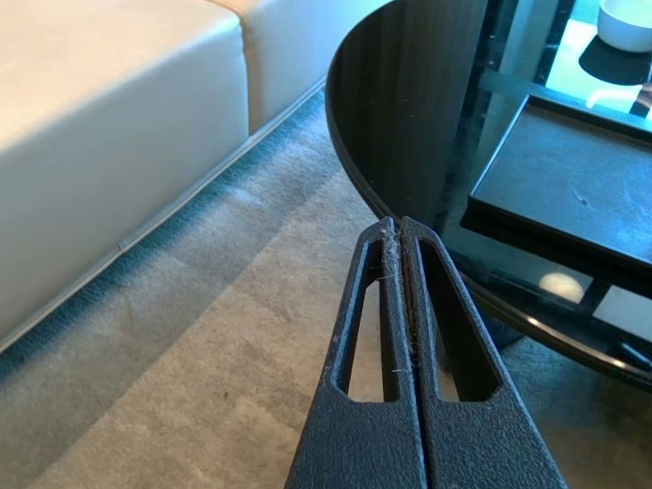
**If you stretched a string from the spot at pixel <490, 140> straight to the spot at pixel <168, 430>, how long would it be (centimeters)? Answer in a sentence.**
The straight-line distance between the spot at pixel <490, 140> and the spot at pixel <168, 430> is 64.3 cm.

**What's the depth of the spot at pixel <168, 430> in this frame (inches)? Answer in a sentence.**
The spot at pixel <168, 430> has a depth from the camera of 33.3 in.

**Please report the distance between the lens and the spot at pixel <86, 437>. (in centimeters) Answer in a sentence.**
The spot at pixel <86, 437> lies at roughly 83.4 cm from the camera.

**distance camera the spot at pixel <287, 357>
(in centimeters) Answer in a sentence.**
The spot at pixel <287, 357> has a depth from the camera of 94.3 cm.

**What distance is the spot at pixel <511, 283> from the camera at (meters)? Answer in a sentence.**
Looking through the camera, the spot at pixel <511, 283> is about 0.492 m away.

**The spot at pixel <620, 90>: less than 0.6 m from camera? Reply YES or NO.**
NO

